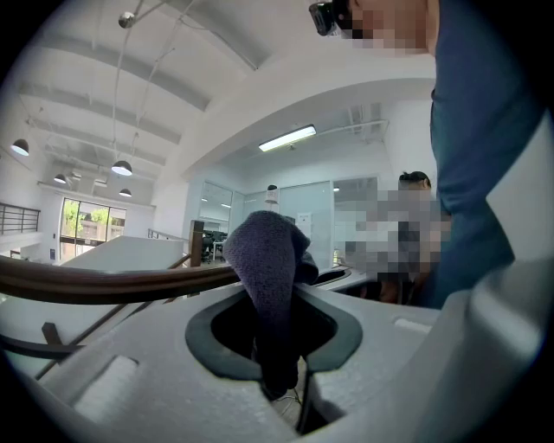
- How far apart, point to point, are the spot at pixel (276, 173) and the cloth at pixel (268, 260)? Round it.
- Around 3.4 metres.
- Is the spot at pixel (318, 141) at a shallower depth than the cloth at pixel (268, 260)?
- No.
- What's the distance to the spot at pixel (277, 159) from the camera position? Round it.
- Around 3.3 metres.
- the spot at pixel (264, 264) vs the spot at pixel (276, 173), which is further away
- The spot at pixel (276, 173).
